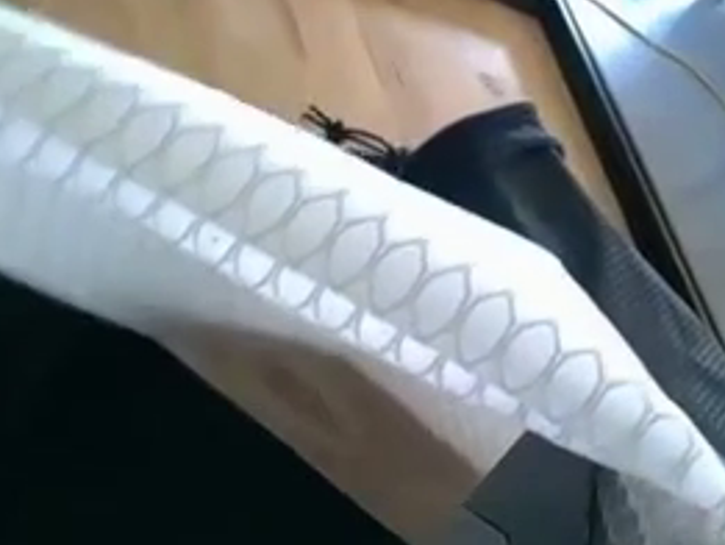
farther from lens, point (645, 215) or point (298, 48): point (645, 215)
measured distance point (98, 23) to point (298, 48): 0.101 m
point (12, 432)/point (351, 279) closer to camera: point (351, 279)
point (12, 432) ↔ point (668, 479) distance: 0.212 m
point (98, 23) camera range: 0.380 m
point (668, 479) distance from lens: 0.075 m
